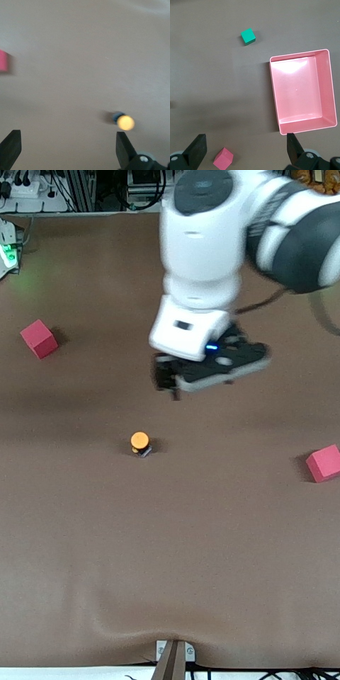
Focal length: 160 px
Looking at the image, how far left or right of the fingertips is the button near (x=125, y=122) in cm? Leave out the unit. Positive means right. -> +13.2
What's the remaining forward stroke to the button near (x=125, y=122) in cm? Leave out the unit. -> 25.9
